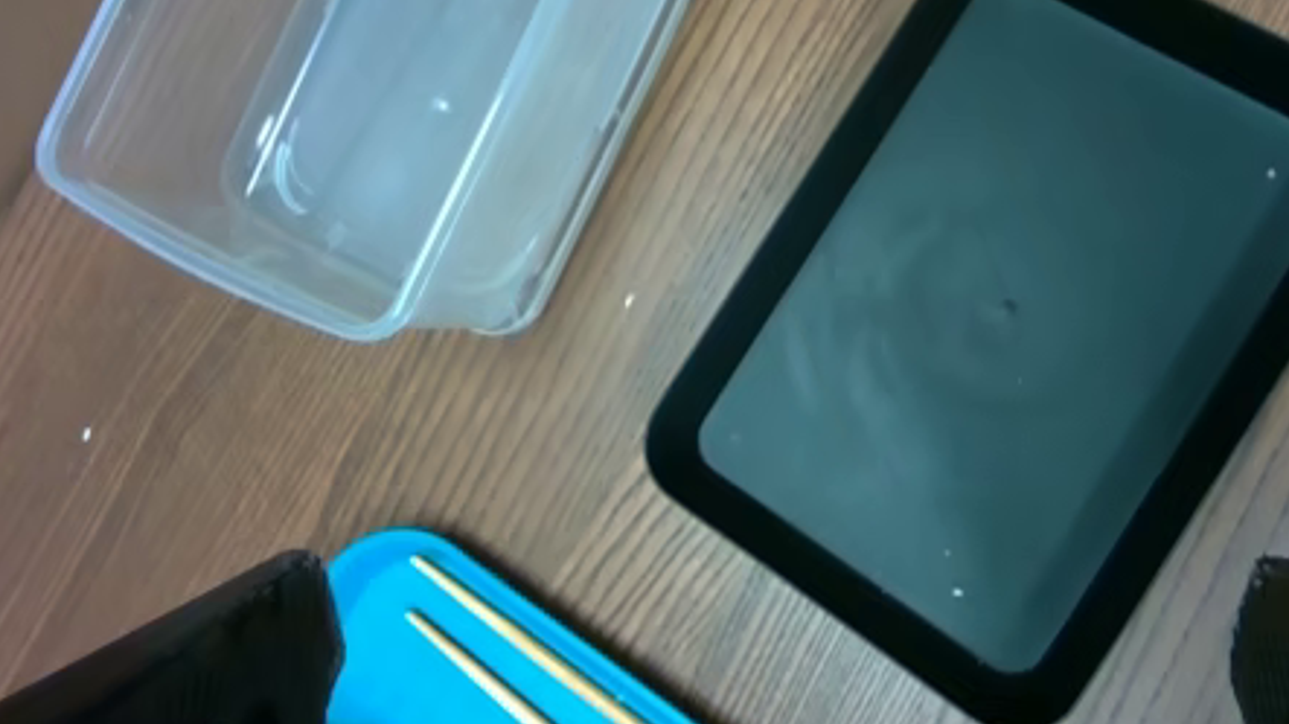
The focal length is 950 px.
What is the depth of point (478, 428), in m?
0.43
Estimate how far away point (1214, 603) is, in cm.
35.8
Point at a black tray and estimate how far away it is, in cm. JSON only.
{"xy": [1025, 324], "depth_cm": 38.5}
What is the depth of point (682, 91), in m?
0.43
